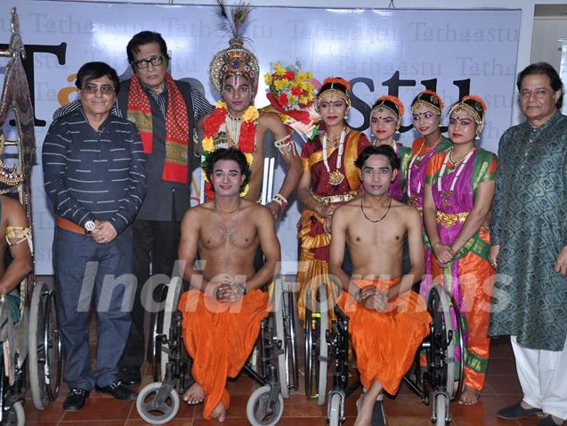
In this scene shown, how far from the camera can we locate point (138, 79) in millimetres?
3926

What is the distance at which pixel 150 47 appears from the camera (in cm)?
380

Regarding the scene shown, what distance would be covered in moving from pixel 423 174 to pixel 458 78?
265cm

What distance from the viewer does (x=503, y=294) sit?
3365mm

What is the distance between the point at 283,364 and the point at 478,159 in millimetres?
1558

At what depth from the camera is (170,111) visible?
3921 millimetres

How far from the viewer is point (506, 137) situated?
11.3 ft

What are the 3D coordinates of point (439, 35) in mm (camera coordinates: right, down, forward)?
(1492, -1701, 6065)

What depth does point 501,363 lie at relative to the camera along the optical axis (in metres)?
4.33

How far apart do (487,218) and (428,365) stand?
0.94 meters

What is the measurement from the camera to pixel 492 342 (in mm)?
4774

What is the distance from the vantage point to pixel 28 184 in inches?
136

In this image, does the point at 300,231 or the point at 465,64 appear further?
the point at 465,64

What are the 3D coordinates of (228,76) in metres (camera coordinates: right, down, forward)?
(-0.33, -0.83, 3.86)

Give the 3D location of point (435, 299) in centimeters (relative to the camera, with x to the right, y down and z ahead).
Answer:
(78, 44, 323)

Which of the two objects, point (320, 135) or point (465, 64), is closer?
point (320, 135)

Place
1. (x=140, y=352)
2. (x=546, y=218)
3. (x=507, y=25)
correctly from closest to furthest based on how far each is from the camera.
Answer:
1. (x=546, y=218)
2. (x=140, y=352)
3. (x=507, y=25)

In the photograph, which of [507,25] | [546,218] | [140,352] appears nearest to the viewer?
[546,218]

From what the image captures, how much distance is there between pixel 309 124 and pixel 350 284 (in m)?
1.26

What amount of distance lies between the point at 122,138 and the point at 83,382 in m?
1.37

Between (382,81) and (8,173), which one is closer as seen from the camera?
(8,173)

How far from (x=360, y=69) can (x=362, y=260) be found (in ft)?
10.2

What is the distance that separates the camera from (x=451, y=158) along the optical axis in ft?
11.9
